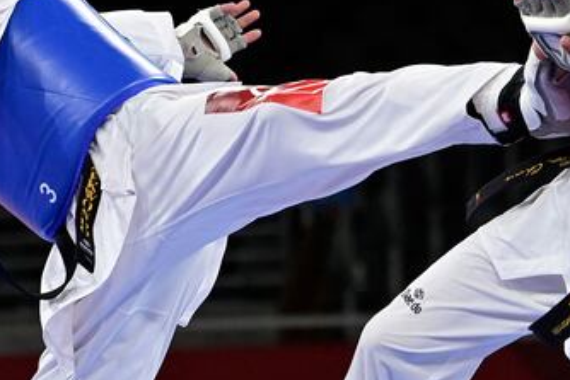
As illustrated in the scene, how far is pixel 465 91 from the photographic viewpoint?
950 centimetres

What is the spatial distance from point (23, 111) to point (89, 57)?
214 millimetres

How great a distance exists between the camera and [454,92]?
953 cm

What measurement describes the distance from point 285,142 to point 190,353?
7.41 metres

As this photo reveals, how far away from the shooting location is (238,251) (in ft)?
64.6

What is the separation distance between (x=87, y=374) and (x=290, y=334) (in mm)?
7737

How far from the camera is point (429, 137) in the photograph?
31.3 feet

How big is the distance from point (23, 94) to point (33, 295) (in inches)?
22.8

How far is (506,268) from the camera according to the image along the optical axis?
30.6 ft

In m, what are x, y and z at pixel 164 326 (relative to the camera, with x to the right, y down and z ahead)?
(-0.30, 0.34, 10.48)

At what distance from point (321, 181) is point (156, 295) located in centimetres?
72

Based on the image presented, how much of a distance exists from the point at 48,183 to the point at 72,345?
15.7 inches

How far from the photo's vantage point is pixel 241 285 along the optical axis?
18450mm

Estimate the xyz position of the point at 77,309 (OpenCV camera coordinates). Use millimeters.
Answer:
(-500, 288, 10133)

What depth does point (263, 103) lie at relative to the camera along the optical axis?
32.4 ft

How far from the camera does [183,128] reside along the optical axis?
996 cm

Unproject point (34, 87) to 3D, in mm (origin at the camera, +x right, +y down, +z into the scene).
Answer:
(-599, -246, 10072)

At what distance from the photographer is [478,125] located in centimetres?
945
